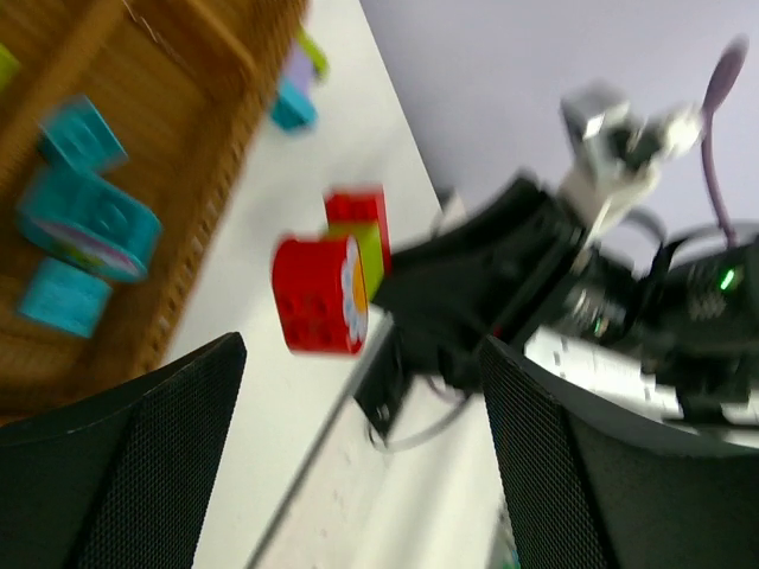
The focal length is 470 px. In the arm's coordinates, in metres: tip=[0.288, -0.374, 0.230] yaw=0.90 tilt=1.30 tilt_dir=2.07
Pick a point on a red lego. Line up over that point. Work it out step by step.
Red lego: at (317, 275)
Where the gripper would land: (83, 356)
Gap right in the image ≈ 0.031 m
Gap up in the image ≈ 0.035 m
Image right, in the arm's axes = (cos(yaw), sin(yaw)) = (cos(0.90), sin(0.90)) = (0.622, 0.783)
Image up, in the arm's axes = (-sin(yaw), cos(yaw)) = (-0.783, 0.622)
Move = gap right × image right + gap up × image up = 0.031 × (0.622, 0.783) + 0.035 × (-0.783, 0.622) = (-0.008, 0.046) m
Target = tip + move = (0.288, -0.374) + (-0.008, 0.046) = (0.280, -0.328) m
Length of the move = √((-0.008)² + 0.046²) = 0.047 m
Lined up already (within 0.02 m)? 0.047 ≥ 0.02, so no
